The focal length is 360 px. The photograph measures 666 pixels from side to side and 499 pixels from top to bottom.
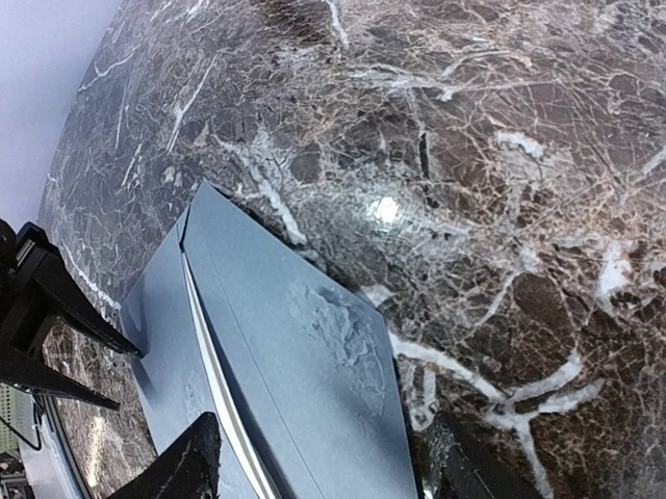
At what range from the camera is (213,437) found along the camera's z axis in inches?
3.48

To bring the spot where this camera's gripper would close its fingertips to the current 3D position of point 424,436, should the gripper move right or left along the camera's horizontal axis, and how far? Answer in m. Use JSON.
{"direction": "right", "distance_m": 0.031}

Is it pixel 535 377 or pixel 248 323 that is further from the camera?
pixel 248 323

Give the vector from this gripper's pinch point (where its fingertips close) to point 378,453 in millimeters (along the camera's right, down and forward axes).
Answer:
(18, 16, 11)

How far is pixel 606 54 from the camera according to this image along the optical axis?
0.251 feet

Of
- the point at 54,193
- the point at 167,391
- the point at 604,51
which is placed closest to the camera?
the point at 604,51

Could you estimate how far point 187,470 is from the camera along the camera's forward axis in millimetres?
68

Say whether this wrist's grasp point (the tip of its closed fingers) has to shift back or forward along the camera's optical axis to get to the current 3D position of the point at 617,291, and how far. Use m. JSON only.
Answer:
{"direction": "back", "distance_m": 0.021}

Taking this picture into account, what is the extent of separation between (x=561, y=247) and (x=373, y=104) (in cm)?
8.3

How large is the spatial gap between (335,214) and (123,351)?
0.513 ft

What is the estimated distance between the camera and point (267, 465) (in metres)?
0.126

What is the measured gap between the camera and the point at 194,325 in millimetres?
166

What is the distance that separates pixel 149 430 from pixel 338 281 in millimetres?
167

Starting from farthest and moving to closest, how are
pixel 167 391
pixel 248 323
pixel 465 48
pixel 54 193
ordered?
pixel 54 193 → pixel 167 391 → pixel 248 323 → pixel 465 48

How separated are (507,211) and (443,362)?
1.89 inches

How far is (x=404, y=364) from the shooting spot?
10.5 centimetres

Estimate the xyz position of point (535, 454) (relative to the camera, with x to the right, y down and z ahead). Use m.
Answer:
(0.060, 0.058, 0.077)

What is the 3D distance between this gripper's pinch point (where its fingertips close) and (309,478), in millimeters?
42

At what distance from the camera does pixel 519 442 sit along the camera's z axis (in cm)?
8.1

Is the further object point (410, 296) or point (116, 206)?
point (116, 206)

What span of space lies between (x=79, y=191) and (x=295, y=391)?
0.355 m

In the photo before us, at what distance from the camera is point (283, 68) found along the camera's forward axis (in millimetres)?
158

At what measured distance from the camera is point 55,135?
1.623ft

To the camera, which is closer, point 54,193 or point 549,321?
point 549,321

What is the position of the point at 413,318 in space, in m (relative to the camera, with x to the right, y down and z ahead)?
(0.028, 0.021, 0.106)

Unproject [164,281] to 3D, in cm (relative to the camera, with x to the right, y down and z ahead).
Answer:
(-9.0, 1.8, 18.8)

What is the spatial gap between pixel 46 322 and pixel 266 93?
0.201 m
